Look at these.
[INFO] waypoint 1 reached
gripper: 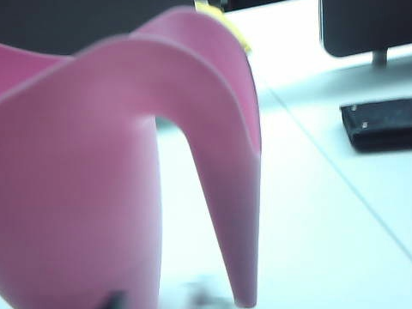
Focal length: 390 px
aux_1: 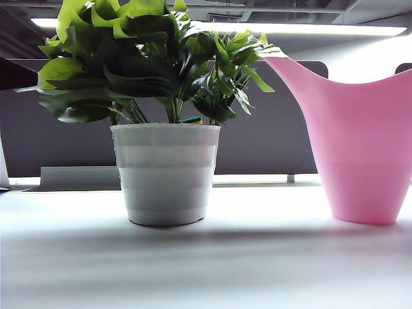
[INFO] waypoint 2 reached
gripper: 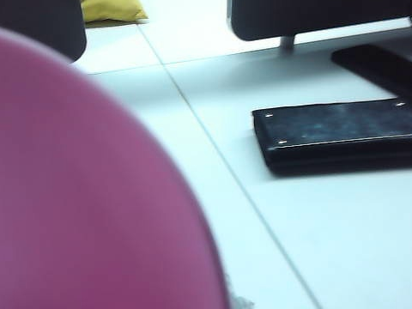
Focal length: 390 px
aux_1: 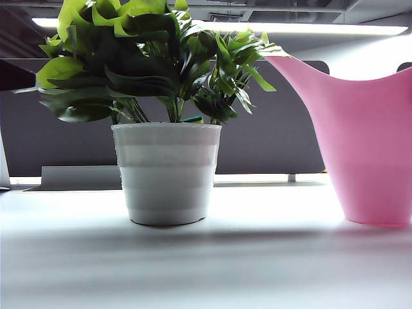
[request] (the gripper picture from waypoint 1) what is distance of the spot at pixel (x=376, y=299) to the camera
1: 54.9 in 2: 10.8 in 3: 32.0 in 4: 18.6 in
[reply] 2: 10.8 in
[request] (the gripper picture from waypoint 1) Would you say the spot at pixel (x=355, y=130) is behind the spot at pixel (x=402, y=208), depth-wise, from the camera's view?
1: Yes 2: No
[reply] 1: Yes
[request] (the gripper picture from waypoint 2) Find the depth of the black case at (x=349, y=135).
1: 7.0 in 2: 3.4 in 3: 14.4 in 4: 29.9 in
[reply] 3: 14.4 in
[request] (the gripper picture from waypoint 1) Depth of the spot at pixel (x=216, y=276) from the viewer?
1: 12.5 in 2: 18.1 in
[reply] 1: 12.5 in
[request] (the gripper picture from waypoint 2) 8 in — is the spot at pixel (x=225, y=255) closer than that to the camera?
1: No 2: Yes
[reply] 1: No
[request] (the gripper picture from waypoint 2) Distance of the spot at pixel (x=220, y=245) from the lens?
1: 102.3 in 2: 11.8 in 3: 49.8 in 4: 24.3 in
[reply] 2: 11.8 in
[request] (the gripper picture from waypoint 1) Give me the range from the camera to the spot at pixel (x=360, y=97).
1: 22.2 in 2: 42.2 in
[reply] 1: 22.2 in
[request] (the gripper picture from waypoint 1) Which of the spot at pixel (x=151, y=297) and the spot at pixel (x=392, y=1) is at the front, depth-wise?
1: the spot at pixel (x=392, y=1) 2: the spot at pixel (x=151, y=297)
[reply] 2: the spot at pixel (x=151, y=297)
